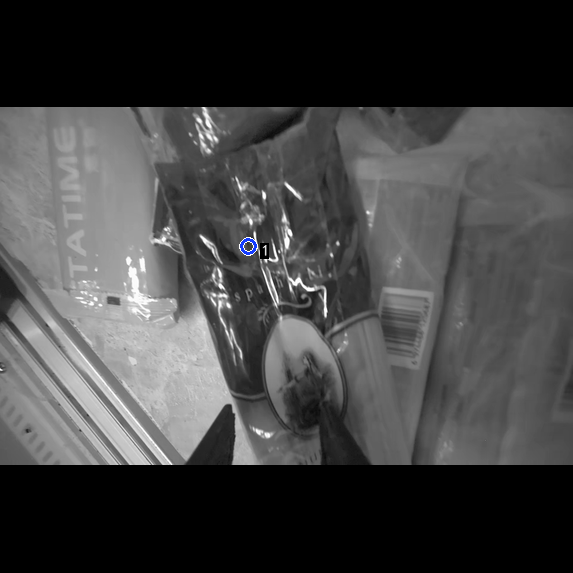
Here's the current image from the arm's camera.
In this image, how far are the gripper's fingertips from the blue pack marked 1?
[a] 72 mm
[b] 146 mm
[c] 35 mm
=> a
